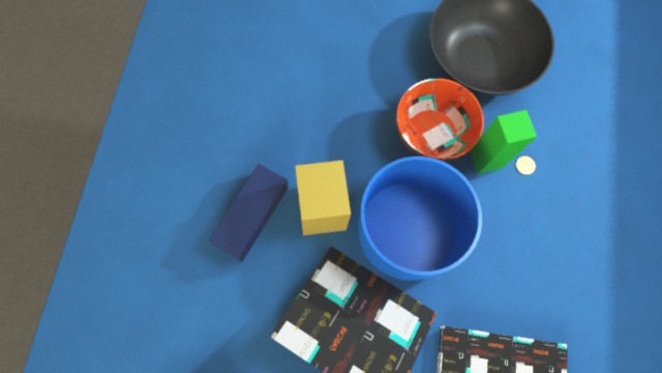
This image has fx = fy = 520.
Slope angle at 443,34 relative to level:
45°
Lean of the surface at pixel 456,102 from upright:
24°
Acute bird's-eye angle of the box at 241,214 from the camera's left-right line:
61°
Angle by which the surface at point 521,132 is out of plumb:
90°
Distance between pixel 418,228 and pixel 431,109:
7 in
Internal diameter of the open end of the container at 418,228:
5 in
